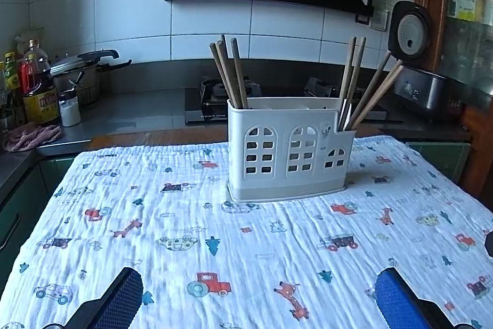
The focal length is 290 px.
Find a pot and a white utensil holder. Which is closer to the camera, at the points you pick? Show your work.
Pot: pixel (74, 72), depth ≈ 80.3 cm
White utensil holder: pixel (288, 151), depth ≈ 40.6 cm
Comparison: 40.6 < 80.3
Closer: white utensil holder
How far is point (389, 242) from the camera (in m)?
0.365
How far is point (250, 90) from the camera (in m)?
0.932
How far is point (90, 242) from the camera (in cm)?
32.7
